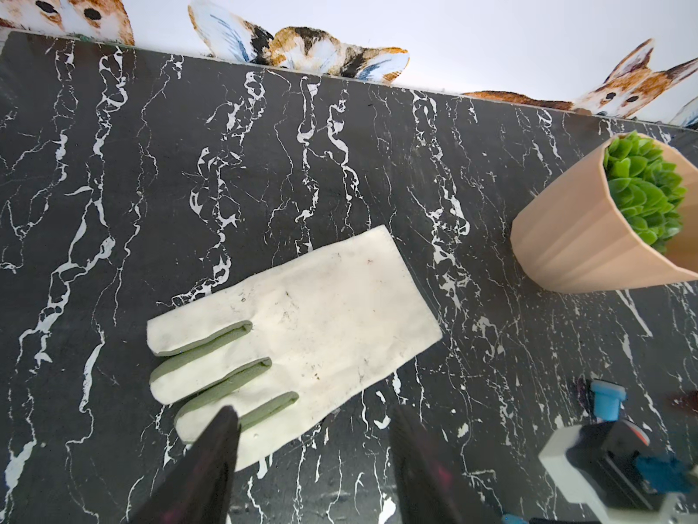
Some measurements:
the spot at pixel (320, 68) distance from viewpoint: 42 centimeters
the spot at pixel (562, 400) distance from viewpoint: 34 centimeters
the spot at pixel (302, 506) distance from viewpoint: 24 centimeters
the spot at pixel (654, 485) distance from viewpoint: 18 centimeters
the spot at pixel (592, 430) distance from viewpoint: 20 centimeters
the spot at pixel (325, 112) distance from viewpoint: 37 centimeters
